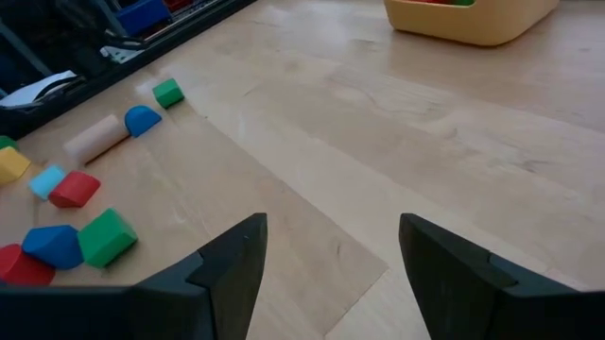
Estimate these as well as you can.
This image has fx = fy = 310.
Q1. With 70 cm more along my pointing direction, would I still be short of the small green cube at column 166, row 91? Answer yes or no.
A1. No

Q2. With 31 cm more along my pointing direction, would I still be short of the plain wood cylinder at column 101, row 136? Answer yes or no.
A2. No

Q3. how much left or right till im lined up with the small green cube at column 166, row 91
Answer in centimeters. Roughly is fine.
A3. 18 cm to the left

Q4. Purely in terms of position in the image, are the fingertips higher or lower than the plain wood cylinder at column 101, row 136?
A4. Lower

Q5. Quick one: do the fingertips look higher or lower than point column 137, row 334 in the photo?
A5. Higher

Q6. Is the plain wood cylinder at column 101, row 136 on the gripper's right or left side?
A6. Left

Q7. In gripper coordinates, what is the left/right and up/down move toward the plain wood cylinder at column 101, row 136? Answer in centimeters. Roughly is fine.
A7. 24 cm to the left, 3 cm down

